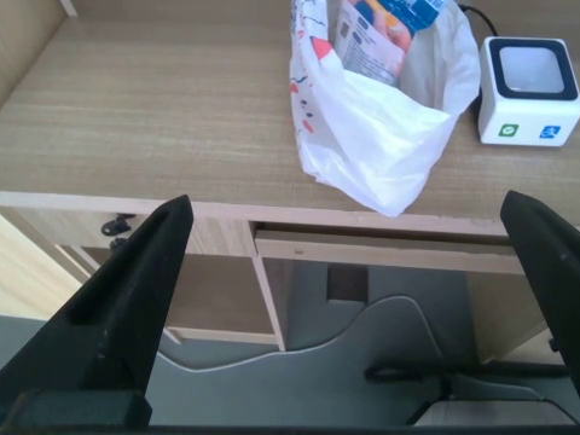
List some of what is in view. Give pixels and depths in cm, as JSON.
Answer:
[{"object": "shopping bag", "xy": [376, 115], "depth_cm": 32.0}, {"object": "scanner", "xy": [533, 90], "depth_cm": 40.0}]

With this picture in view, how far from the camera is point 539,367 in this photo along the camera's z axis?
0.95 meters

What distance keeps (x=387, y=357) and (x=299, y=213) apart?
2.344 feet

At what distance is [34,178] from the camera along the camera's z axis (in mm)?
440

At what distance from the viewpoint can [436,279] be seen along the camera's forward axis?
109.3cm

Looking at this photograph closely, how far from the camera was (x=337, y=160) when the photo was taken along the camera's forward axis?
1.276ft

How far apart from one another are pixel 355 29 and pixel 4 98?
460 mm

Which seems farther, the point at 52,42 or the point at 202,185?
the point at 52,42

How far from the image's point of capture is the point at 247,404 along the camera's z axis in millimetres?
947

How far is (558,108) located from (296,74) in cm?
28.8

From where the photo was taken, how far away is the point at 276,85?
0.51 metres

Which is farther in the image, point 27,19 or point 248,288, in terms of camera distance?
point 248,288

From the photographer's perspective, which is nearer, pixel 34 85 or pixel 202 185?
pixel 202 185

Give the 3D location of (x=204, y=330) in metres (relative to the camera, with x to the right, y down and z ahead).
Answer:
(-0.198, 0.266, 0.933)

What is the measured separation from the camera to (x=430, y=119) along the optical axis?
0.31 metres

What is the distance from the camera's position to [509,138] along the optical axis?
1.387ft

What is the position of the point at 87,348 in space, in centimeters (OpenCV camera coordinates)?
(-3.7, 2.4, 7.4)

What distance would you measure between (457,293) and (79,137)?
97.3cm
